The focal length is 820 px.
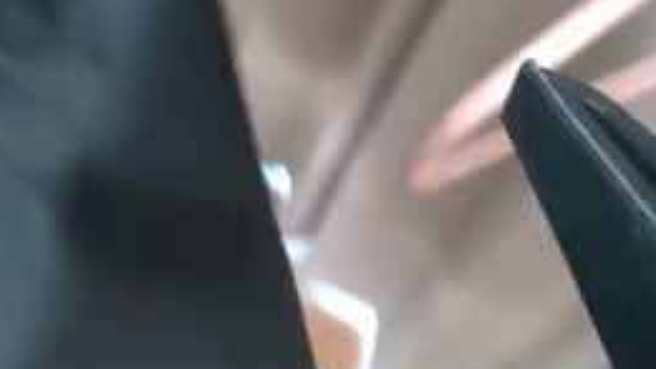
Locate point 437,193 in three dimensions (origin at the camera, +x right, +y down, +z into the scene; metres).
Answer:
(0.125, 0.009, 1.016)

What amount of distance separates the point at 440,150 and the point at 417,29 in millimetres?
154

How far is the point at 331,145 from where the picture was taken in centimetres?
108.9

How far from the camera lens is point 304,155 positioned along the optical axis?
3.869 feet

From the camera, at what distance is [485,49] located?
815 millimetres

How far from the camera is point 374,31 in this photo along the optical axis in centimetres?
94.3

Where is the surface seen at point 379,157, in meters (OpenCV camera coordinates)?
(0.058, -0.033, 1.009)

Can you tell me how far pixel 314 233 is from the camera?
1203 mm

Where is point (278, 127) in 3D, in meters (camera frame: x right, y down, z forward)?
(-0.079, -0.089, 1.284)

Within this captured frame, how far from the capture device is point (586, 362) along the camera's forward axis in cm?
89.2

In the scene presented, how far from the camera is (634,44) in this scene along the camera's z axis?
675mm

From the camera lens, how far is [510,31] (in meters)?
0.785

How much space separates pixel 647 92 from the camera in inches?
26.23
